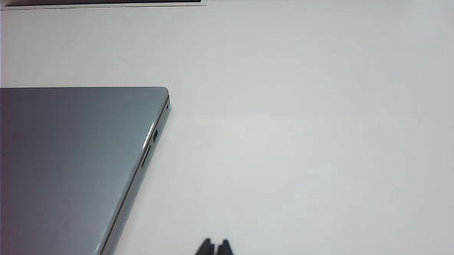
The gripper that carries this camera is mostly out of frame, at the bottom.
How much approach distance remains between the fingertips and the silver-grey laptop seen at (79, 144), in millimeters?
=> 167 mm.
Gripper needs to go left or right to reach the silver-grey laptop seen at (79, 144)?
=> Left.
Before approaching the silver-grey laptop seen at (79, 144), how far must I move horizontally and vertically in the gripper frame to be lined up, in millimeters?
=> Left: 133 mm, down: 85 mm.
